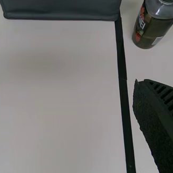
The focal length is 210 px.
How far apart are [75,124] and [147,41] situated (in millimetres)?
247

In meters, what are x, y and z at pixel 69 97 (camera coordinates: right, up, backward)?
(-0.037, -0.023, -0.457)

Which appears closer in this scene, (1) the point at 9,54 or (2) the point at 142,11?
(2) the point at 142,11

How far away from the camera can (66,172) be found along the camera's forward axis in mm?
404

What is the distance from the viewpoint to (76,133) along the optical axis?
1.414 feet

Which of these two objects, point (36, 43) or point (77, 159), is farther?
point (36, 43)

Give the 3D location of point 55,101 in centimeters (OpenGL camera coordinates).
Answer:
(-6.7, -3.2, -45.2)

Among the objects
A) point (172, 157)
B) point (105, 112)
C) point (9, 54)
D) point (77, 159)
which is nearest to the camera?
point (172, 157)

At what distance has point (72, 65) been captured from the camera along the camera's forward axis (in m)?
0.485

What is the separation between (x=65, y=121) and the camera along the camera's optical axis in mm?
438

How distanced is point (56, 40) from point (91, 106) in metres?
0.186

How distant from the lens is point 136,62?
49.8 cm

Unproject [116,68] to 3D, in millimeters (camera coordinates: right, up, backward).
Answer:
(70, 42, -489)

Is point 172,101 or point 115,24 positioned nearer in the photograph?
point 172,101

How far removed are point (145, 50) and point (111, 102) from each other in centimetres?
16.2

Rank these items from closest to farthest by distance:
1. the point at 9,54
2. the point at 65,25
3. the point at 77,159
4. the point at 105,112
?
the point at 77,159 < the point at 105,112 < the point at 9,54 < the point at 65,25

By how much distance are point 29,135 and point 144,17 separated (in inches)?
13.31

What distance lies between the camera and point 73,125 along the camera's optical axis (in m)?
0.436

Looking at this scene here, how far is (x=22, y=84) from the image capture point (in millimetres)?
462

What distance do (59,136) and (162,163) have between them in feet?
1.183

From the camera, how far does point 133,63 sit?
19.55 inches

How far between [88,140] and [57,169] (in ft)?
0.265

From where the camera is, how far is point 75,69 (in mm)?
482
